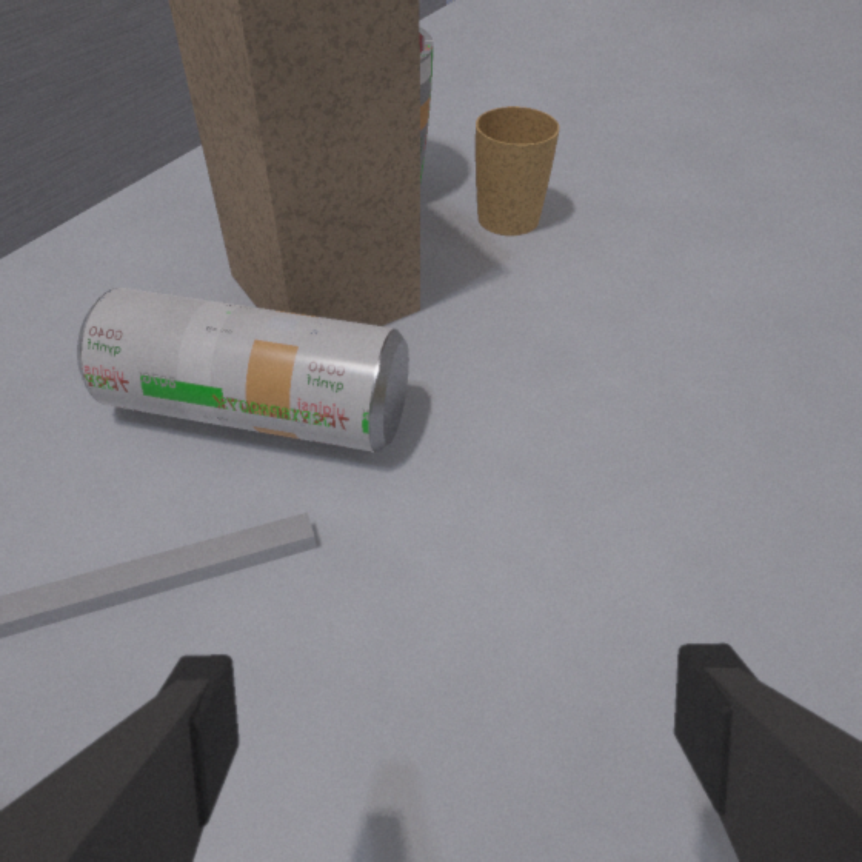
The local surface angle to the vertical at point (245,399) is 17°.
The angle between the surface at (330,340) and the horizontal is 6°.
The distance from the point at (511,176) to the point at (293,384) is 196 millimeters.
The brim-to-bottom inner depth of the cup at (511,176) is 55 millimeters.
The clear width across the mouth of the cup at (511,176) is 44 millimeters.
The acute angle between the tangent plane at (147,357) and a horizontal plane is 49°.
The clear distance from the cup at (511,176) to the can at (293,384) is 142 millimeters.
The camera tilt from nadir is 42°.
